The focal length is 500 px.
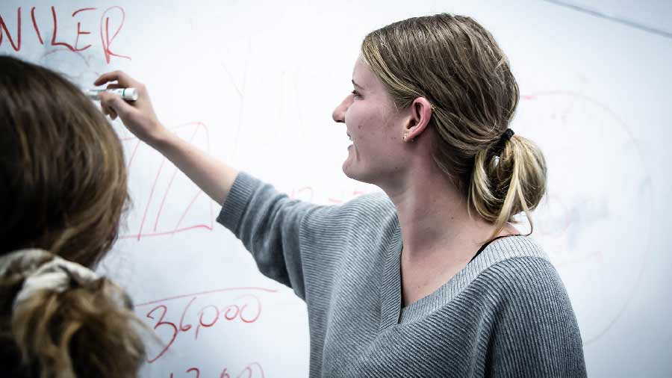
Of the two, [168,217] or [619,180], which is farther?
[619,180]

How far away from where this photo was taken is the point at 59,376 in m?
0.33

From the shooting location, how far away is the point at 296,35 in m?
0.83

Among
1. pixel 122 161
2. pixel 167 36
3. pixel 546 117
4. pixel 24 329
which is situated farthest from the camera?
pixel 546 117

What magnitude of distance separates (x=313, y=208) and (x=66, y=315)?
0.47 m

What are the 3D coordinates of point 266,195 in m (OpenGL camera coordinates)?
(-0.11, -0.01, -0.76)

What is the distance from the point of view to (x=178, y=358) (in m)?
0.75

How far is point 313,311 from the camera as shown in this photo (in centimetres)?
76

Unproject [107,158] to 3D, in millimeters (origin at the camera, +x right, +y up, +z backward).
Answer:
(-196, 26, -428)

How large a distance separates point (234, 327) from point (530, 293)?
1.51ft

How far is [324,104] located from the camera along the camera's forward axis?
87cm

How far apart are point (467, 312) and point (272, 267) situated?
31 cm

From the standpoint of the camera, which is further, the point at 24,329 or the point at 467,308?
the point at 467,308

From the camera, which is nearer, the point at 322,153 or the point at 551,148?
the point at 322,153

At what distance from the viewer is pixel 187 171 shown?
71 cm

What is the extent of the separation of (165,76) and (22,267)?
0.44 meters

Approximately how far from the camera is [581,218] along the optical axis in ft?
3.75

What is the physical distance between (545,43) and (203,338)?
90cm

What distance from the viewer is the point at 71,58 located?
68cm

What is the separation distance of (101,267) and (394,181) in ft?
1.40

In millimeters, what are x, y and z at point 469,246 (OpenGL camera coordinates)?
(174, -76, -652)

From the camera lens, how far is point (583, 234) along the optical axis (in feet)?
3.76

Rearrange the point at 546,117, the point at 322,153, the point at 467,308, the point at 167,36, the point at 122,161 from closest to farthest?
the point at 122,161
the point at 467,308
the point at 167,36
the point at 322,153
the point at 546,117
